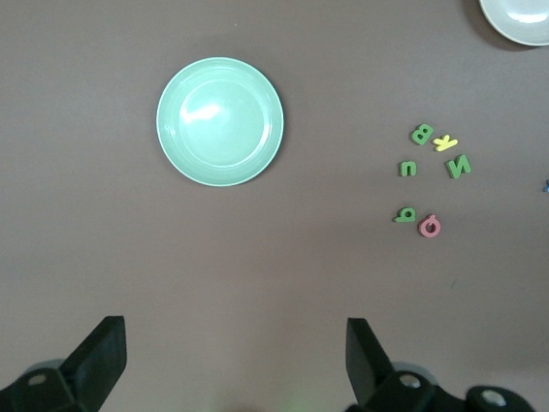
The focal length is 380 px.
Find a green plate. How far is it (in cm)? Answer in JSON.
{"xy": [220, 119], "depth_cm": 60.9}
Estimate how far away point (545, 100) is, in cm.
60.1
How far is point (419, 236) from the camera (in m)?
0.64
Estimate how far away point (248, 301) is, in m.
0.66
